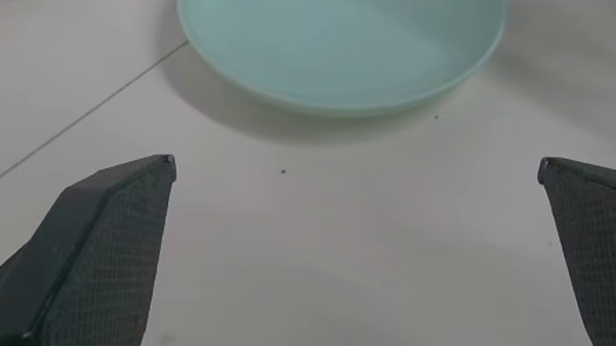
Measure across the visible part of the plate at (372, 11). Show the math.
Physical size: about 18.6 cm
Edge pixels: (177, 11), (506, 11)
Size in the image = 506 - 177 = 329 px
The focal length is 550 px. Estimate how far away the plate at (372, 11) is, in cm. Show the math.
Distance = focal length * physical size / size in the image = 550 * 18.6 / 329 = 31.1 cm
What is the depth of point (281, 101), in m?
0.269
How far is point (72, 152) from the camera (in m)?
0.276
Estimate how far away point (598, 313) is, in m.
0.083
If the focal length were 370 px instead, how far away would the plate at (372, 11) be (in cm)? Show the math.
Distance = focal length * physical size / size in the image = 370 * 18.6 / 329 = 20.9 cm
